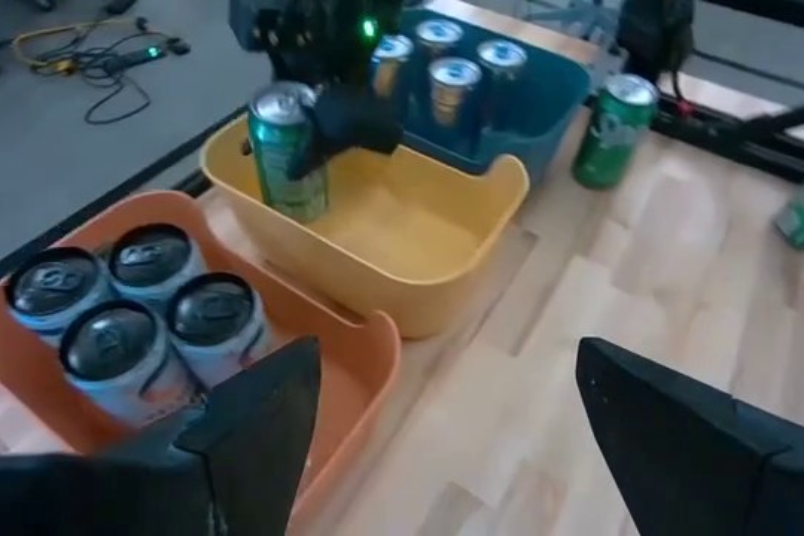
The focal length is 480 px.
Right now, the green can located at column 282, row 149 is 32.9 cm from the gripper tips.
